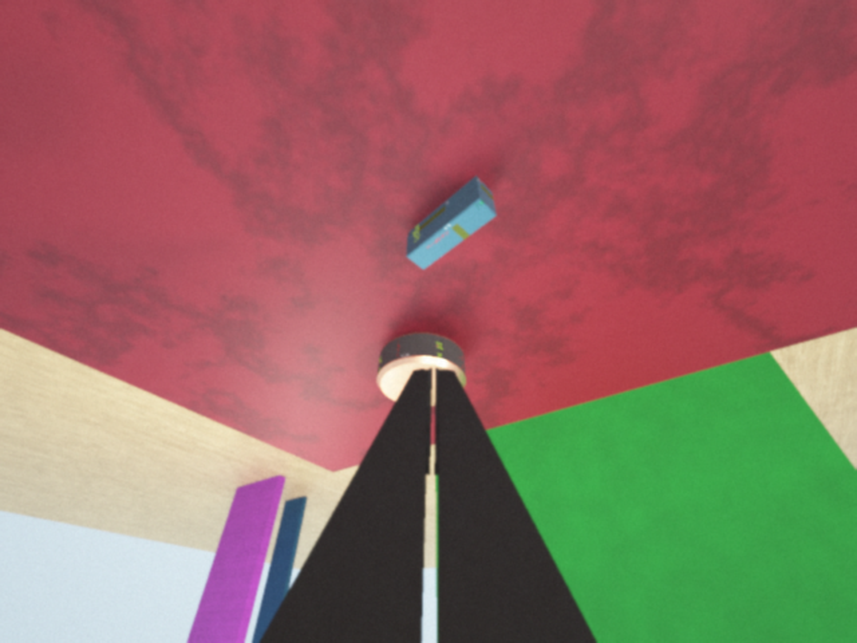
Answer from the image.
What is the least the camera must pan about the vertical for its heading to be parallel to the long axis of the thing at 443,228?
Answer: 46 deg
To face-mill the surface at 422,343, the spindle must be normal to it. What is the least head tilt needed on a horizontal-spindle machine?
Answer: 0 deg
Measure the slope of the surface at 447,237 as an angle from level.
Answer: 0 deg
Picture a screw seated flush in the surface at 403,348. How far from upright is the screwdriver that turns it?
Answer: 90 deg
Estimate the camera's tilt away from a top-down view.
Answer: 48 deg
